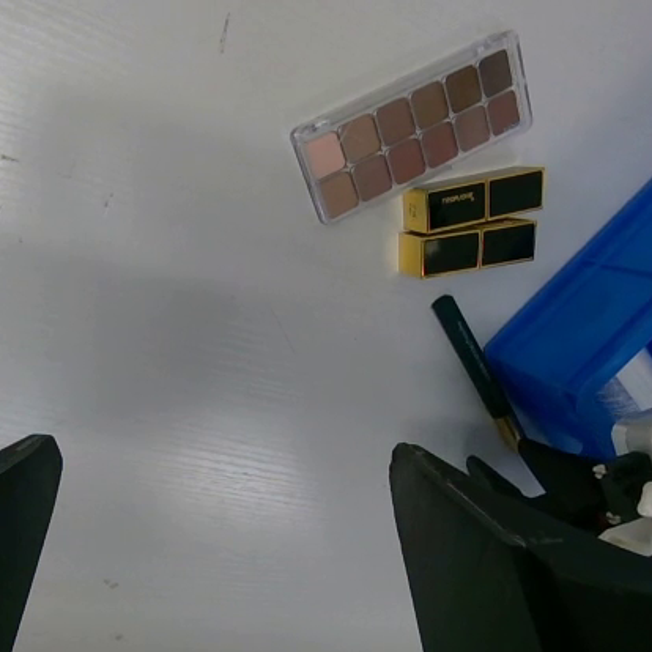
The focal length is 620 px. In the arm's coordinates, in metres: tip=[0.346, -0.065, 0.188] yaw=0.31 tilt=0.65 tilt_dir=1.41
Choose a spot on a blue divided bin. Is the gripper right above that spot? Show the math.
Blue divided bin: at (618, 300)
Spot straight below the gripper: (119, 314)
Error right in the picture ≈ 0.264 m
Error up in the picture ≈ 0.004 m
Picture right, in the arm's axes = (cos(yaw), sin(yaw)) = (cos(0.31), sin(0.31)) = (0.952, 0.305)
Picture up, in the arm's axes = (-sin(yaw), cos(yaw)) = (-0.305, 0.952)
Move = error right * picture right + error up * picture up = 0.264 * (0.952, 0.305) + 0.004 * (-0.305, 0.952) = (0.250, 0.084) m
Target = tip + move = (0.346, -0.065) + (0.250, 0.084) = (0.596, 0.019) m
Length of the move = sqrt(0.250^2 + 0.084^2) = 0.264 m
Lined up (within 0.02 m)? 0.264 >= 0.02, so no
